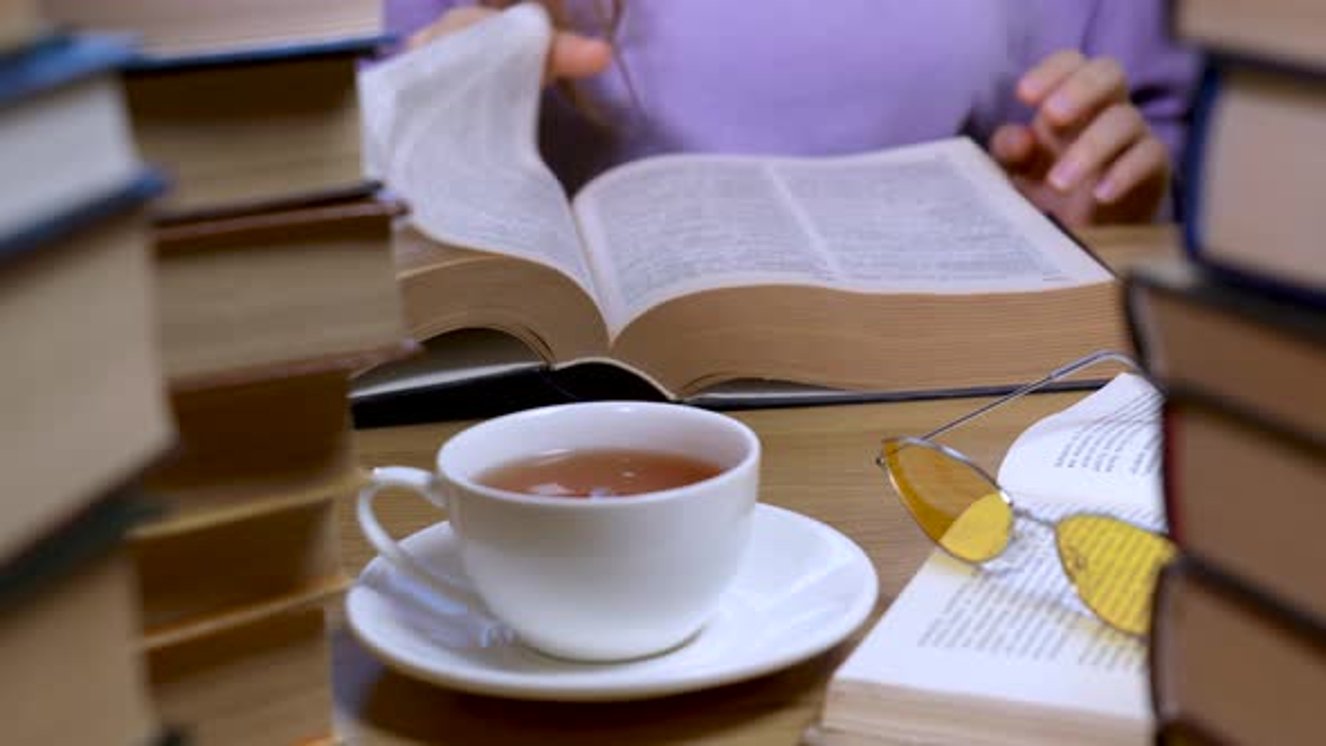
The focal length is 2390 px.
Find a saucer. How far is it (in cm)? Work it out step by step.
Position in the image: (733, 646)
Opposite edges: (360, 641), (873, 601)
Apparent size = sqrt((873 - 360)**2 + (641 - 601)**2) = 515 px
Physical size ~ 14.4 cm
Depth = focal length * physical size / apparent size = 2390 * 14.4 / 515 = 66.8 cm
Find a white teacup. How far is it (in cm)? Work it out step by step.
Position in the image: (587, 542)
Opposite edges: (362, 529), (749, 524)
Apparent size = sqrt((749 - 362)**2 + (529 - 524)**2) = 387 px
Physical size ~ 10.4 cm
Depth = focal length * physical size / apparent size = 2390 * 10.4 / 387 = 64.2 cm
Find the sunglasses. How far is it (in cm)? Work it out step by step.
Position in the image: (996, 515)
Opposite edges: (884, 441), (1154, 585)
Apparent size = sqrt((1154 - 884)**2 + (585 - 441)**2) = 306 px
Physical size ~ 9.0 cm
Depth = focal length * physical size / apparent size = 2390 * 9.0 / 306 = 70.3 cm
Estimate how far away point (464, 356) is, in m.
0.898
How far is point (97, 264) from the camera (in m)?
0.438
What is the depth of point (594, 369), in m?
0.897
